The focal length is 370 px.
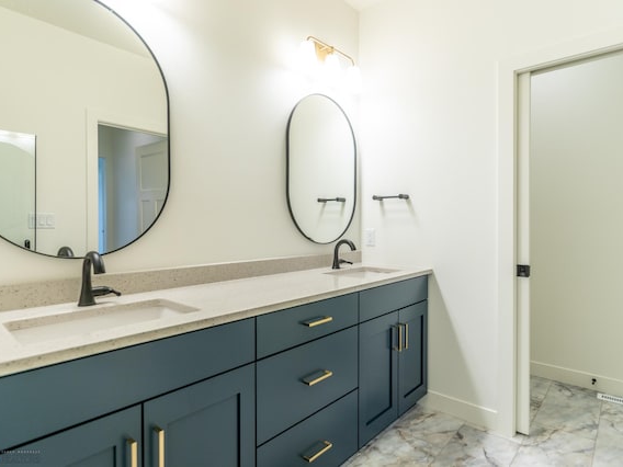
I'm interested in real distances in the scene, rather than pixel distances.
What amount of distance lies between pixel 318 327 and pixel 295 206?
92 cm

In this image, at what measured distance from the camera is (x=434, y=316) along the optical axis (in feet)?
7.29

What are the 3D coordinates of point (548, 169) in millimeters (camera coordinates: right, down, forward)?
(1747, -471, 2618)

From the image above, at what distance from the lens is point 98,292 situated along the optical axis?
1.33m

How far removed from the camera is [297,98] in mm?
2216

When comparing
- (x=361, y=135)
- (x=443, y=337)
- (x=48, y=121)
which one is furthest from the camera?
(x=361, y=135)

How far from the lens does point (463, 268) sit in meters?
2.09

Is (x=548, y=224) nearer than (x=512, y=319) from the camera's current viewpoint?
No

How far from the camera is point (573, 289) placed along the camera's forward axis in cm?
252

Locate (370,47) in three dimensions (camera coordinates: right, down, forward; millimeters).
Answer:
(410, -1287, 2522)

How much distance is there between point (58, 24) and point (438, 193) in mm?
1935

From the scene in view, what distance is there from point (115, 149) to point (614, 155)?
115 inches

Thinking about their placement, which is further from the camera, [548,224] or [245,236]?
[548,224]

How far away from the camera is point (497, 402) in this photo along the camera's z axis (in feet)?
6.41

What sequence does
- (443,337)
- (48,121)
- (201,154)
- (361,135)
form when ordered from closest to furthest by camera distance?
(48,121)
(201,154)
(443,337)
(361,135)

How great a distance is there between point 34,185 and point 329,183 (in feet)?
5.06

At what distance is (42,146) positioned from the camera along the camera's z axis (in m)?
1.30

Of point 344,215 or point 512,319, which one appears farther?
point 344,215

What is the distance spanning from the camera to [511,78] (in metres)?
1.88

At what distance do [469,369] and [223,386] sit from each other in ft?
5.08

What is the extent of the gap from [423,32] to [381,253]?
1426mm

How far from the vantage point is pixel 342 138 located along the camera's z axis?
98.3 inches

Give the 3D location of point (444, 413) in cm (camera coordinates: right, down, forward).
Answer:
(80, 107, 215)
